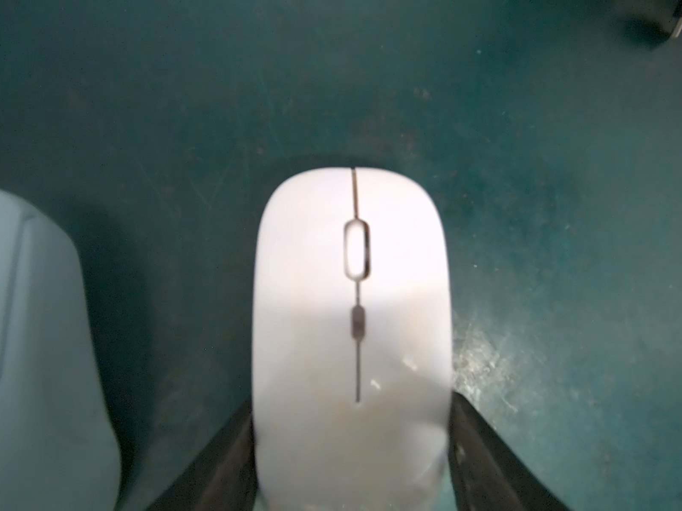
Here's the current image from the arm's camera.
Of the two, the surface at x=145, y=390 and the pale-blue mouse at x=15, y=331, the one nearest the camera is the pale-blue mouse at x=15, y=331.
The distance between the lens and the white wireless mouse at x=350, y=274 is 7.5 cm.
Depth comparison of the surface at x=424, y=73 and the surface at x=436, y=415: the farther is the surface at x=424, y=73.
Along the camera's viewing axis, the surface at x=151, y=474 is 9.8 cm out.
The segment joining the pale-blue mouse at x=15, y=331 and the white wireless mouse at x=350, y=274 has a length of 8.0 cm.
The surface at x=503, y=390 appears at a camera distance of 10.6 cm.
